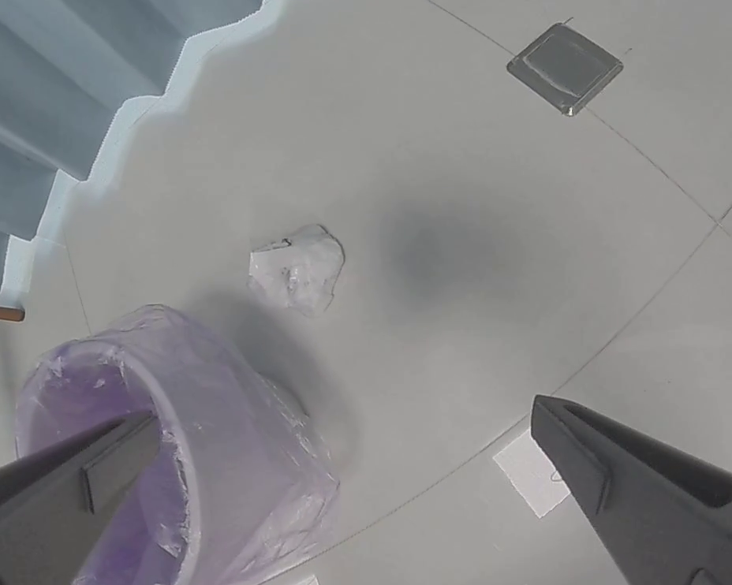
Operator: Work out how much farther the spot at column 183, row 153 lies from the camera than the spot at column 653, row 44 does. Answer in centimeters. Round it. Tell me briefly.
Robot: Around 20 cm, I think.
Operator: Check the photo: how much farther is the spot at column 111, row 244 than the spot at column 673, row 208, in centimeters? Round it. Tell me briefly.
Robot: 23 cm, approximately.
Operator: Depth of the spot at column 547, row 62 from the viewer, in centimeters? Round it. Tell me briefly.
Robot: It's roughly 46 cm from the lens.
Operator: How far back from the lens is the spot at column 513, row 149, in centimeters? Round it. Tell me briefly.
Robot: Roughly 46 cm.
